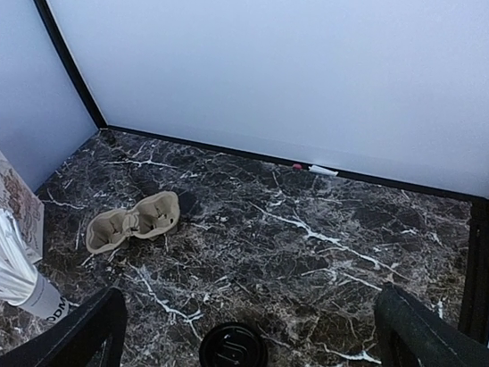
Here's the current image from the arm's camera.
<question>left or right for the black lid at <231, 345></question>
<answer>Left</answer>
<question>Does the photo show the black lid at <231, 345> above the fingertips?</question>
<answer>No</answer>
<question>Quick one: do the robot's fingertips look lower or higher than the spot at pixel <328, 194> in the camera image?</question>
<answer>Lower</answer>
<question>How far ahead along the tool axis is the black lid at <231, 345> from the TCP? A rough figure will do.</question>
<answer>15 centimetres</answer>
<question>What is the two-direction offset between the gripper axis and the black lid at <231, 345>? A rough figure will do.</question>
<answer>Left: 3 centimetres and down: 31 centimetres</answer>
